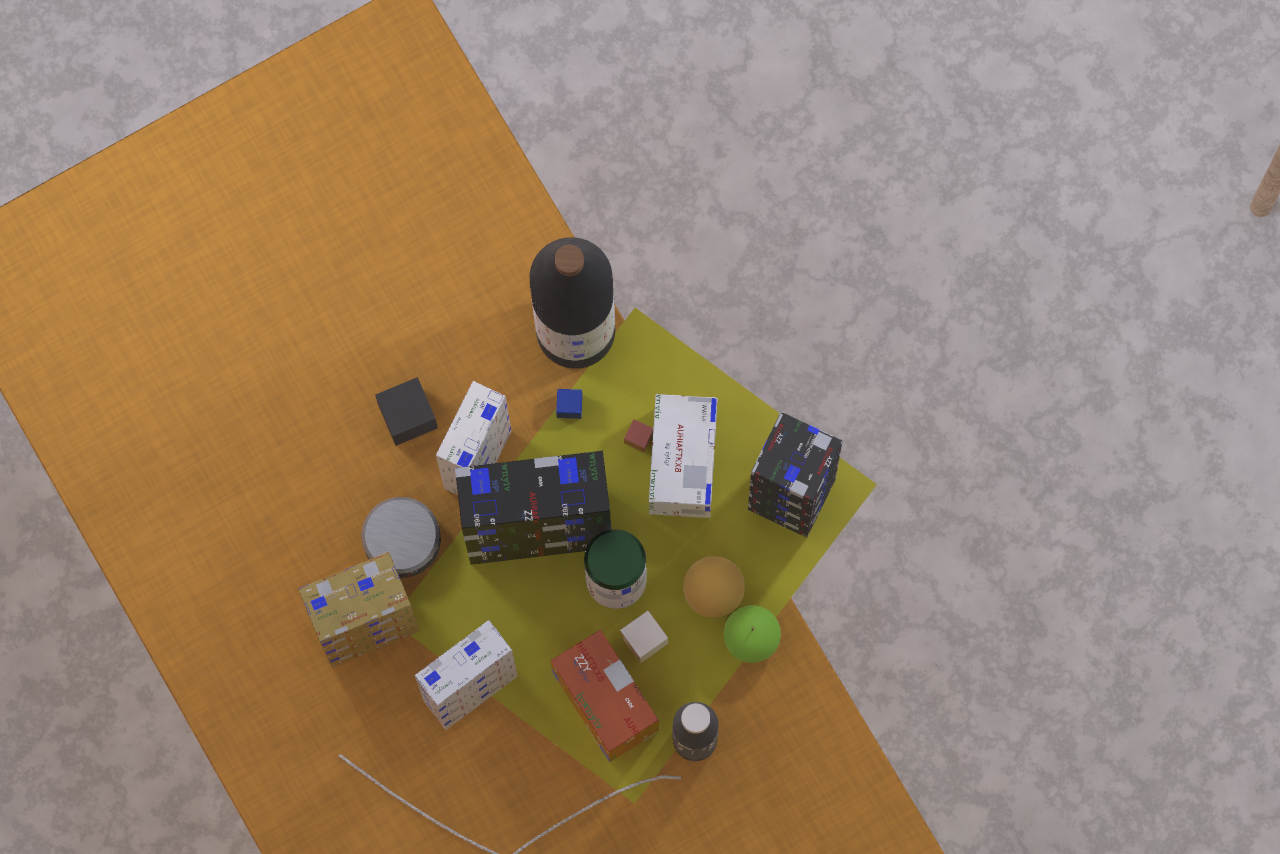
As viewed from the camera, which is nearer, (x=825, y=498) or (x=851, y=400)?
(x=825, y=498)

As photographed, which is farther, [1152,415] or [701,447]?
[1152,415]

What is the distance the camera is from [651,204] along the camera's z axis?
558.3 cm

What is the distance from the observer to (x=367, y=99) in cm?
480.7

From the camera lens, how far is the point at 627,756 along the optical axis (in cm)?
464.4

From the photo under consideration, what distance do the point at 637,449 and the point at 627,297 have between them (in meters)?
0.86

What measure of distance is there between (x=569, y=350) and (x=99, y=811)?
112.8 cm

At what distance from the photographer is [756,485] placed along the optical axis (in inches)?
179.40

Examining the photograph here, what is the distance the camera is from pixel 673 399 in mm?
4657

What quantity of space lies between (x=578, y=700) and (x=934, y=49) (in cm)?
138.9

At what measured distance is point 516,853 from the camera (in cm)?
461.9

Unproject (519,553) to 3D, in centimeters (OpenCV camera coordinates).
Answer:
(-13.1, 13.8, 466.0)

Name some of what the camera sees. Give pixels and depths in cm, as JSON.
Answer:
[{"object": "ball", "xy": [714, 586], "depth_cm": 461.6}]

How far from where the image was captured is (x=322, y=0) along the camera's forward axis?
5.65 meters

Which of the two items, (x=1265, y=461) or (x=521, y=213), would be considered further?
(x=1265, y=461)

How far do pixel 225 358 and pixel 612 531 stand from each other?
1.634 feet

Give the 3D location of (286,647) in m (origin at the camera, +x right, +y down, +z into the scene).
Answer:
(-0.385, 0.240, 4.673)

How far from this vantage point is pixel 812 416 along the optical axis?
5.52 metres
